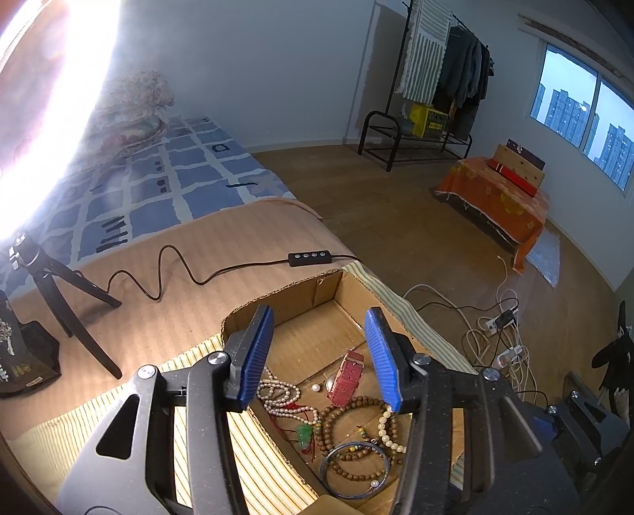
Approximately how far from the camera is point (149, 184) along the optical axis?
540mm

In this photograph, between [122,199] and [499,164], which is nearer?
[122,199]

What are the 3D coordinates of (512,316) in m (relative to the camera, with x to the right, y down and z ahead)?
(0.696, 0.239, 0.646)

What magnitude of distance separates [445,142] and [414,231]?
1856 millimetres

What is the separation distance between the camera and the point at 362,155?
1764 mm

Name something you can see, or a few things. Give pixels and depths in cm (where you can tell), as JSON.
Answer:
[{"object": "cardboard box", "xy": [277, 295], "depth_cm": 26.2}, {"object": "striped mat", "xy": [256, 458]}, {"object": "green pendant", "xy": [303, 434], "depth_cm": 19.6}, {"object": "pearl necklace", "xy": [279, 396]}, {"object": "blue bangle", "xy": [355, 472]}, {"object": "red watch", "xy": [349, 376], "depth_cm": 20.5}]

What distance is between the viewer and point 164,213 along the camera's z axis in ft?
1.492

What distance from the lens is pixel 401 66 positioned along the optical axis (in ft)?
4.134

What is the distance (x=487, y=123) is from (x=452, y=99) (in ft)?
2.857

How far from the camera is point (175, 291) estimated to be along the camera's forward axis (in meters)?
0.311

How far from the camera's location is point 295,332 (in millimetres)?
287

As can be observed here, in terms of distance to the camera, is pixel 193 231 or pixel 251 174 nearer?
pixel 193 231

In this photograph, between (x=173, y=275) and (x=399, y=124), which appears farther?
(x=399, y=124)

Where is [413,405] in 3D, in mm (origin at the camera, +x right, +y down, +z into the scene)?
(30, 48, 60)

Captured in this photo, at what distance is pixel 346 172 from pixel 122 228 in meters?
1.314

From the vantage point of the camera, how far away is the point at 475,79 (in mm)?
1321

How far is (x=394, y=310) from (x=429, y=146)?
2595 millimetres

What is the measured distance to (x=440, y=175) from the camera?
1775mm
